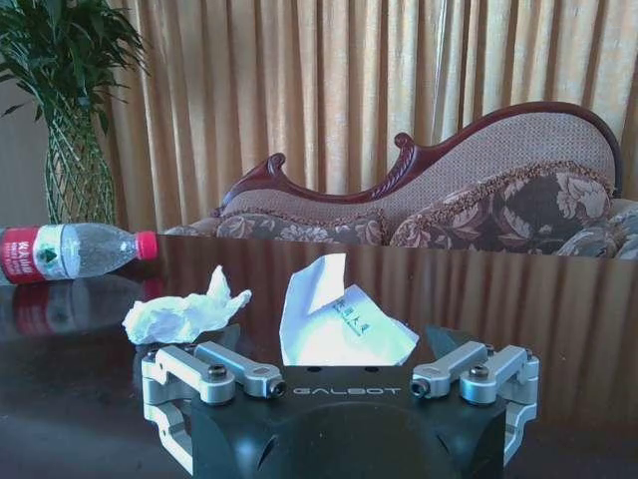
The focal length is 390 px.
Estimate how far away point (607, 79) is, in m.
1.831
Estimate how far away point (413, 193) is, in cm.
161.3
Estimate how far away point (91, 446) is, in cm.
19.7
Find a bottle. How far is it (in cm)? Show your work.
Location: (83, 249)
Edge pixels: (75, 223), (79, 277)
Apparent size = sqrt((79 - 75)**2 + (277 - 223)**2) = 54 px
Real size ~ 5.9 cm
Depth = focal length * real size / apparent size = 390 * 5.9 / 54 = 42.6 cm
